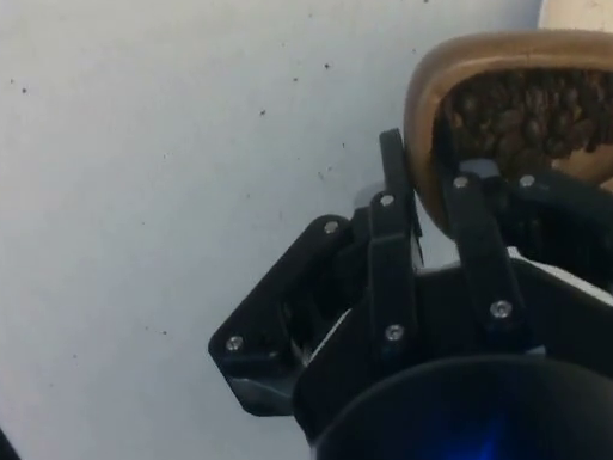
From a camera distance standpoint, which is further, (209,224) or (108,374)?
(108,374)

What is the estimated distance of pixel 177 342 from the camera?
20.65 inches

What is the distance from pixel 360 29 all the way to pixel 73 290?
10.86 inches

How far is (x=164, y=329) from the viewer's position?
0.521m

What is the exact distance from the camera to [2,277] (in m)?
0.528

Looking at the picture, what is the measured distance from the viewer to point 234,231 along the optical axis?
1.543 ft

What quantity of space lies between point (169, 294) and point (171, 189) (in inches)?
3.21

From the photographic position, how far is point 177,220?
475 mm

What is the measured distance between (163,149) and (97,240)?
3.46 inches

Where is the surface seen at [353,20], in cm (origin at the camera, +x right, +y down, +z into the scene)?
(2.5, -11.1, 39.4)

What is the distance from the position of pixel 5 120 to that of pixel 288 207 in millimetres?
185

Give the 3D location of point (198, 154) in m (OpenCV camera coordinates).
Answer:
(-0.066, -0.046, 0.450)

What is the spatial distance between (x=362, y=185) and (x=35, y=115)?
0.207 metres

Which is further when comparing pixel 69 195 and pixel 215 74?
pixel 69 195

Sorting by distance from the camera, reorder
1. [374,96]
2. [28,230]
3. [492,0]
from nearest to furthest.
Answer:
[492,0]
[374,96]
[28,230]

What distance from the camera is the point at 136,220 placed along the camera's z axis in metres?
0.483

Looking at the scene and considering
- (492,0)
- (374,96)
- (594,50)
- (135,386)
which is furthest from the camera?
(135,386)

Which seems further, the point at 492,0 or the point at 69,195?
the point at 69,195

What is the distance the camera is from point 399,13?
1.270ft

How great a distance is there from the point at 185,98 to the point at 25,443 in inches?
13.71

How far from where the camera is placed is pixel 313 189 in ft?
1.459

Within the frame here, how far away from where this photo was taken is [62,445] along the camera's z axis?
601 mm

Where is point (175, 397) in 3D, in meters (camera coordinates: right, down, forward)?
(-0.100, 0.127, 0.551)
